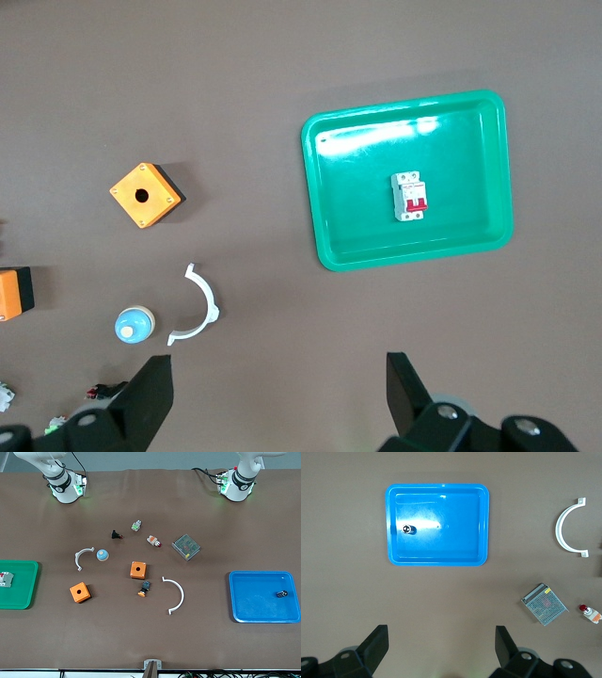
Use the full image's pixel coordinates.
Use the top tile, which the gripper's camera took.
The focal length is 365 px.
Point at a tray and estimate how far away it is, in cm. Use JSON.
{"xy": [358, 216], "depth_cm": 63.1}
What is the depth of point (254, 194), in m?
0.625
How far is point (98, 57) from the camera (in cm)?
59.6
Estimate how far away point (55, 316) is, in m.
0.650
